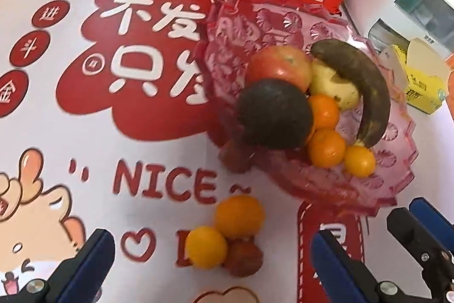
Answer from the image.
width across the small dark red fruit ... 3 cm
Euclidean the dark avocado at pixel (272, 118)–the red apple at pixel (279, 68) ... 8 cm
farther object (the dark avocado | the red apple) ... The red apple
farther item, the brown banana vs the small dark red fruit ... The brown banana
